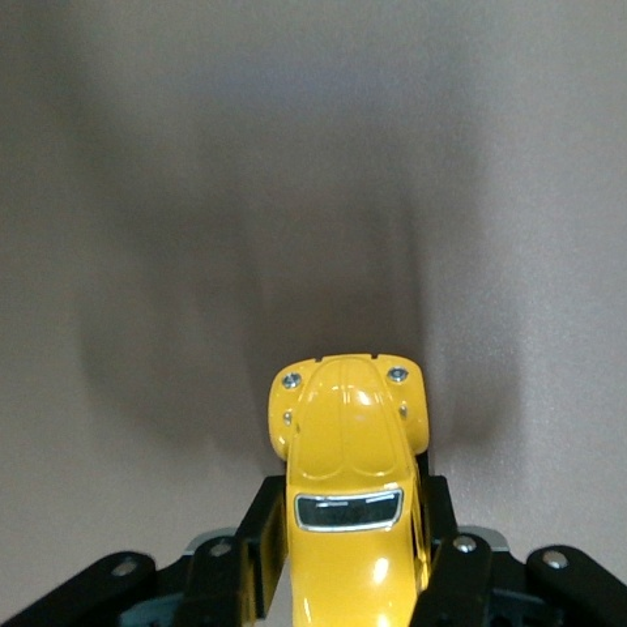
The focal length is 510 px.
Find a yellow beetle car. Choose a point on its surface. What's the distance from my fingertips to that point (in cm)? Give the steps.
Where the fingertips would meet: pixel (356, 499), depth ≈ 16.4 cm
Yellow beetle car: pixel (348, 414), depth ≈ 13.9 cm
Forward = object depth - fingertip depth = 13.9 - 16.4 = -2.5 cm
Right of the fingertips ≈ -0.1 cm
Down from the fingertips ≈ -3.2 cm
Straight-line distance = √(forward² + right² + down²) = √((-2.5)² + (-0.1)² + (-3.2)²) = 4.1 cm
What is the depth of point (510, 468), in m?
0.17
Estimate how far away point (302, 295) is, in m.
0.16
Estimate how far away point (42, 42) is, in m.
0.15
